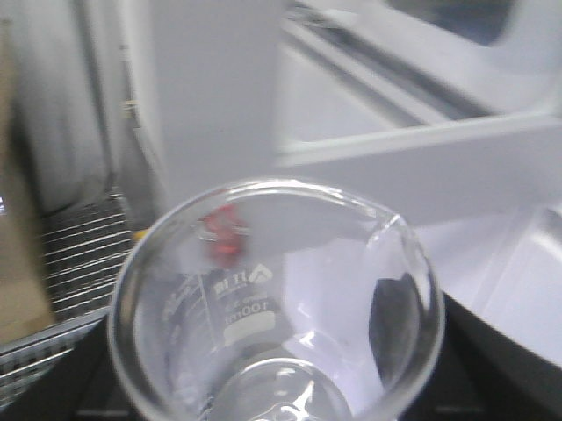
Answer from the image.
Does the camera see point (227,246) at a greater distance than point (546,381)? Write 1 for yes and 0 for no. 1
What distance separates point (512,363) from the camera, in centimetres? 7.2 centimetres.
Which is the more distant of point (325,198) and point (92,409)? Point (325,198).
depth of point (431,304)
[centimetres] 8.8 centimetres.
